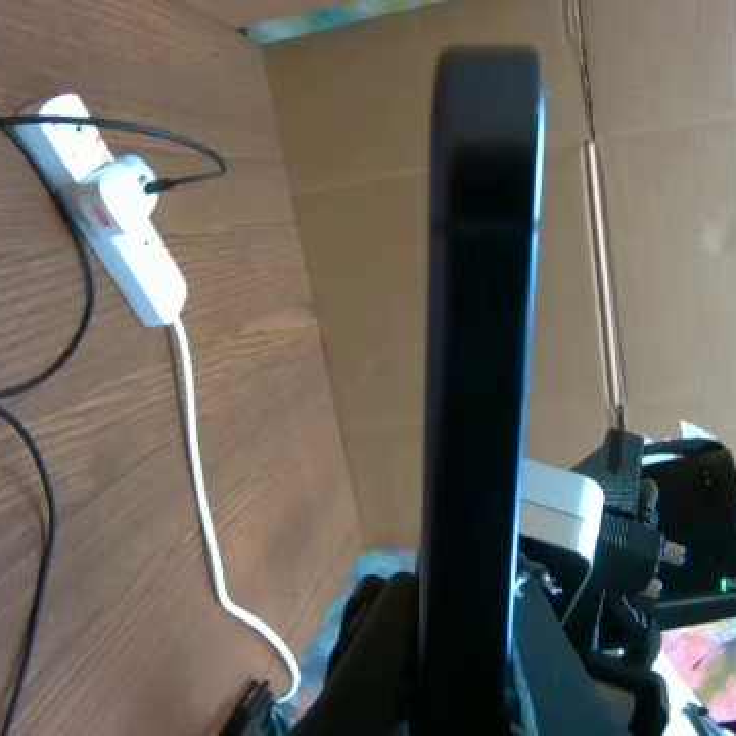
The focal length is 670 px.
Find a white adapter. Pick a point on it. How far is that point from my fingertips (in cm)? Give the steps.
Where the fingertips would meet: pixel (426, 604), depth ≈ 9.5 cm
White adapter: pixel (101, 182), depth ≈ 51.5 cm
Forward = object depth − fingertip depth = 51.5 − 9.5 = 42.0 cm
Right of the fingertips ≈ -25.8 cm
Down from the fingertips ≈ -18.0 cm
Straight-line distance = √(forward² + right² + down²) = √(42.0² + (-25.8)² + (-18.0)²) = 52.5 cm
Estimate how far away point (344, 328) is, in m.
1.045
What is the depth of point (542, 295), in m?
0.972
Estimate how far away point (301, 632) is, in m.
0.863
